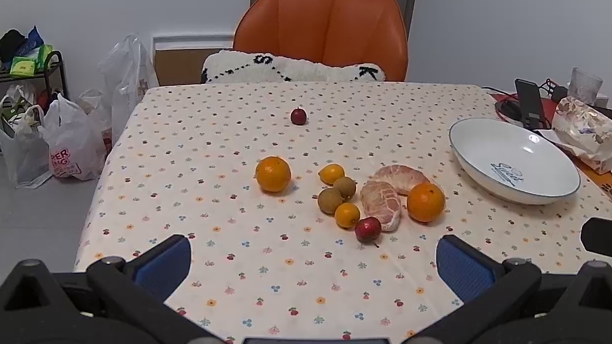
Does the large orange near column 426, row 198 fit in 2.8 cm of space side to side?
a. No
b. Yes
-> a
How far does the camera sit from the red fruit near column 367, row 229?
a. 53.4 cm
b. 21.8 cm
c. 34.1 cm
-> c
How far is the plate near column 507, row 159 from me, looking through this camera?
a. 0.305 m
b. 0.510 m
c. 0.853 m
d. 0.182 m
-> b
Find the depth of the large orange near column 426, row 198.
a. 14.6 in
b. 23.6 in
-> a
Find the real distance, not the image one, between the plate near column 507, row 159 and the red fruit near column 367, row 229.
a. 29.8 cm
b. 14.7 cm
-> a
